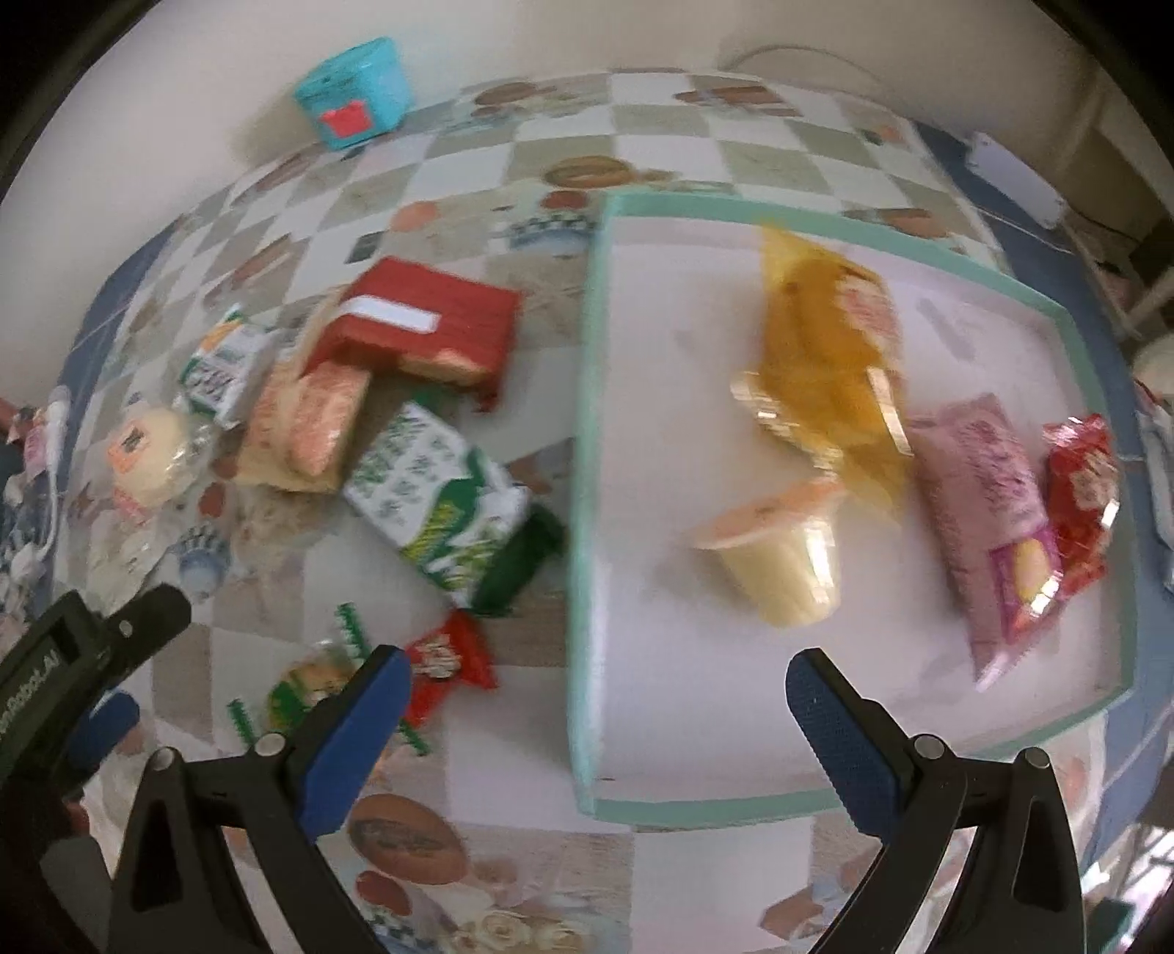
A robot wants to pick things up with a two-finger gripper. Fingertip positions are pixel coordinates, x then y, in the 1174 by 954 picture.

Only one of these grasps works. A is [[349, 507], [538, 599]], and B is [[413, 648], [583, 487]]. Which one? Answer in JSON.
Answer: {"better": "A", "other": "blocked"}

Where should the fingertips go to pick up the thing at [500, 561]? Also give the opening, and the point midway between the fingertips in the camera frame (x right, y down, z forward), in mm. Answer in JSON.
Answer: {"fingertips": [[401, 583], [513, 443]], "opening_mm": 63, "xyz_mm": [-49, -2, 152]}

